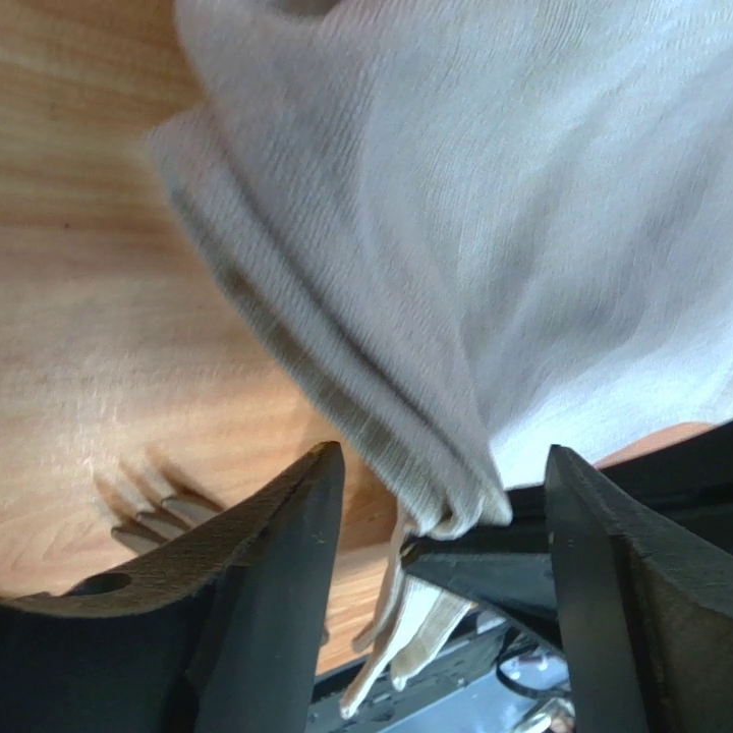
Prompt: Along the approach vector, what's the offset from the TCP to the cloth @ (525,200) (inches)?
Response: Around 2.2 inches to go.

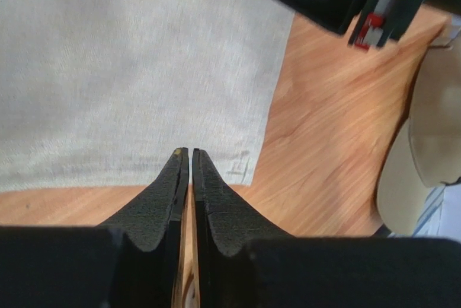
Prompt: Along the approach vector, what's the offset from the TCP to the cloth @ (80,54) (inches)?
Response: Around 2.8 inches to go.

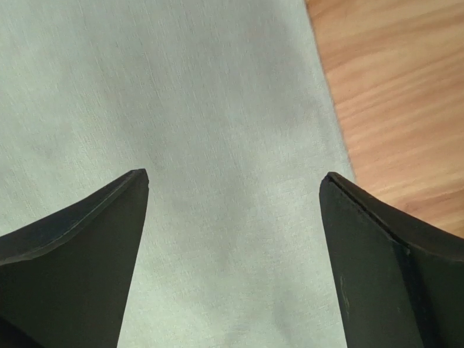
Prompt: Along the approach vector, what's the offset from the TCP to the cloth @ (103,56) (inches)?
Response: Around 6.0 inches to go.

